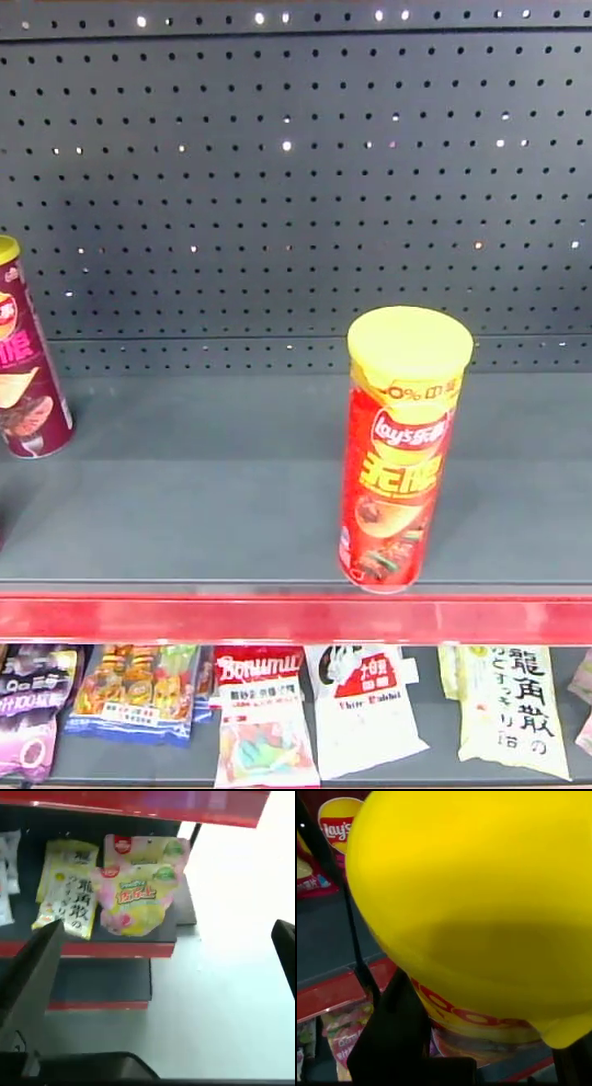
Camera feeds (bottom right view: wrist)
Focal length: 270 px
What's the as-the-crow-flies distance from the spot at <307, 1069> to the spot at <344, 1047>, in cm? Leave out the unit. 10.9
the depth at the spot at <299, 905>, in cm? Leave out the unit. 43.2
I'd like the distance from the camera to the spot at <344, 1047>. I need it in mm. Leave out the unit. 652
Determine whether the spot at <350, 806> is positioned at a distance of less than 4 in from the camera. No
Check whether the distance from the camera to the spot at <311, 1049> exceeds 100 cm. No
